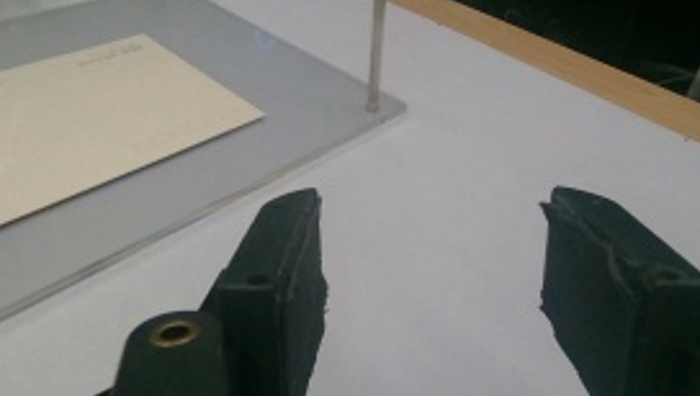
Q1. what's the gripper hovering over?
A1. it's over a plain white surface with a wooden edge.

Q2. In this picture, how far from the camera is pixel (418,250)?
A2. Approx. 9.6 in

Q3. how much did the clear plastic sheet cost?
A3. i can't tell what it cost from a photo.

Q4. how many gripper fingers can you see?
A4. two

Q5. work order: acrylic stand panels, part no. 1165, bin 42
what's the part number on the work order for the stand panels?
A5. the part number is 1165.

